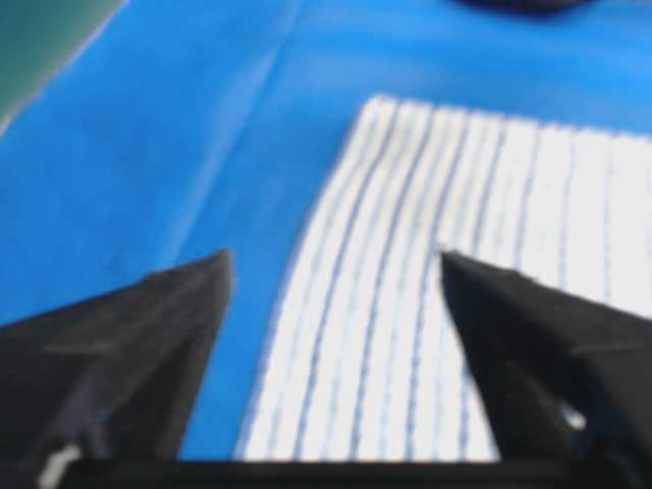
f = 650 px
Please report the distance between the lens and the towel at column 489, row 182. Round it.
46 cm
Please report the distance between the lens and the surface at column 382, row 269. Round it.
40 cm
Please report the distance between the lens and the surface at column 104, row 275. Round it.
39 cm
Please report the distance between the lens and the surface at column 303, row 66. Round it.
55 cm
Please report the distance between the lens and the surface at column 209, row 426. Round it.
33 cm
